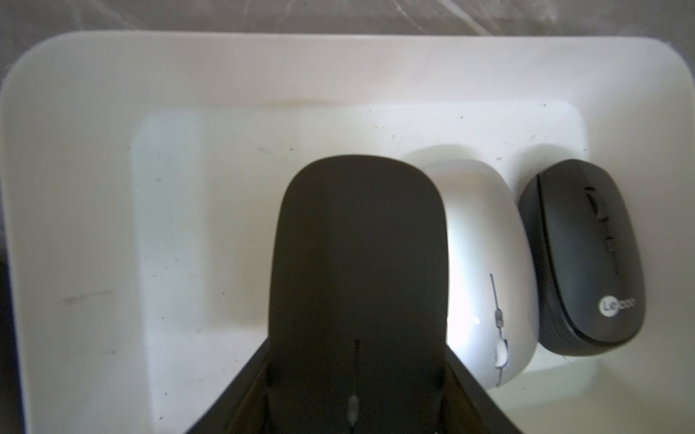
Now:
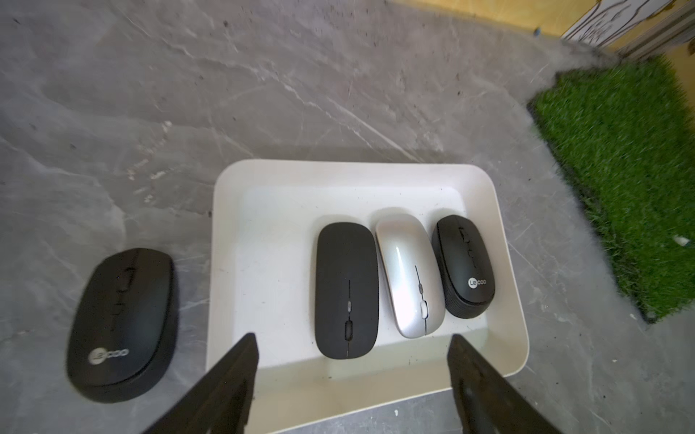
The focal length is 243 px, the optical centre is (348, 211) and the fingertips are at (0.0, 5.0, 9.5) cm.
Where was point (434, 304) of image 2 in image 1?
[519, 339]
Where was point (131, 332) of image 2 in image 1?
out of view
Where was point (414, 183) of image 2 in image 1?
[494, 94]
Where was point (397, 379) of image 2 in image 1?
out of view
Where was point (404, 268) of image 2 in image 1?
[469, 275]
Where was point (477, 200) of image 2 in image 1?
[629, 127]
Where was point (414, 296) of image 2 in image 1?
[484, 330]
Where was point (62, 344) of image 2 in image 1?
out of view
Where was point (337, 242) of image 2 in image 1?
[332, 205]
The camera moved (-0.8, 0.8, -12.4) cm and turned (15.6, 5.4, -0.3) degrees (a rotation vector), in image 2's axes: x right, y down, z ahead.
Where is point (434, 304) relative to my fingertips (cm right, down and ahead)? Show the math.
Same point in image 1: (519, 339)
Lens distortion: small
With the camera's turn undone = (519, 339) rotated by (-15.6, -5.4, 0.3) degrees = (516, 428)
Parallax in y = 428 - 304 = 124 px
Pixels from centre = 428 - 211 = 217 px
Depth = (focal length * move down - pixels from centre * move ahead) / parallax = (243 * 0.8 - 217 * (-12.4)) / 124 = (194.4 - (-2690.8)) / 124 = 2885.2 / 124 = 23.3 cm
Right of the camera ≈ 8.2 cm
Down from the camera ≈ 8.4 cm
From the fingertips = (right, down, depth) - fingertips = (8.2, 8.4, 23.3) - (0.0, 5.0, 9.5) = (8.2, 3.4, 13.8) cm
Is that point where the fingertips would close? no
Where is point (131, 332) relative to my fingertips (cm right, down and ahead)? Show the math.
Same point in image 1: out of view, so can't triangulate
Depth ≈ 16.6 cm
Right of the camera ≈ -14.9 cm
Down from the camera ≈ 7.8 cm
From the fingertips = (right, down, depth) - fingertips = (-14.9, 7.8, 16.6) - (0.0, 5.0, 9.5) = (-14.9, 2.8, 7.1) cm
Is that point where the fingertips would close? no
